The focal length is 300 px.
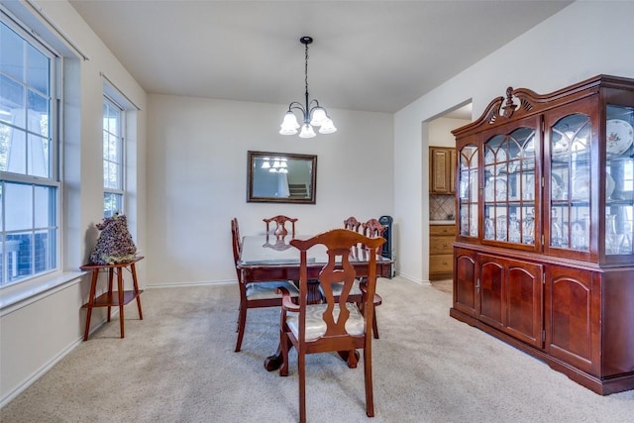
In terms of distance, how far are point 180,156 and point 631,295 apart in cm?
468

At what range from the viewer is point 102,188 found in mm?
2867

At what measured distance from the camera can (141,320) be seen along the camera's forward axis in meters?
2.91

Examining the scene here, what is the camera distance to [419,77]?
143 inches

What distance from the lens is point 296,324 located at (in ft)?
5.60

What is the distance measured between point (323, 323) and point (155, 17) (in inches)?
107

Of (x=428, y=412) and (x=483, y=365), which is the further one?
(x=483, y=365)

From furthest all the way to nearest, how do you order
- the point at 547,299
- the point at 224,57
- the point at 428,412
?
the point at 224,57 → the point at 547,299 → the point at 428,412

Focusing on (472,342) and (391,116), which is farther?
(391,116)

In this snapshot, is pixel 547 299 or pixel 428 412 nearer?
pixel 428 412

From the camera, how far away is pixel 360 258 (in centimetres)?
226

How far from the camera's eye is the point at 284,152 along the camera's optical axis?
4.56 m

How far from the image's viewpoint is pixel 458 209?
307 centimetres

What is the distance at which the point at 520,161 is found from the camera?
2361mm

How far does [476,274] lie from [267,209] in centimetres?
287

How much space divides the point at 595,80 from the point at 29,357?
379 centimetres

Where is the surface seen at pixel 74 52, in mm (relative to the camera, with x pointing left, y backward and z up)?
(1889, -2361, 1236)

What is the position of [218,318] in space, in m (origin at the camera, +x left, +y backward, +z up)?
(0.97, -2.99, -1.06)

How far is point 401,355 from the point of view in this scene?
7.35ft

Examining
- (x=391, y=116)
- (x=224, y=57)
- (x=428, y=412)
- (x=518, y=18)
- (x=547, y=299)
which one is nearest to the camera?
(x=428, y=412)

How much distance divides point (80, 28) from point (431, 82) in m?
3.60

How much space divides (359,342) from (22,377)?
1997mm

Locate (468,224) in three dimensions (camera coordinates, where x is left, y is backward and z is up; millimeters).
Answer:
(-1461, -2930, -125)
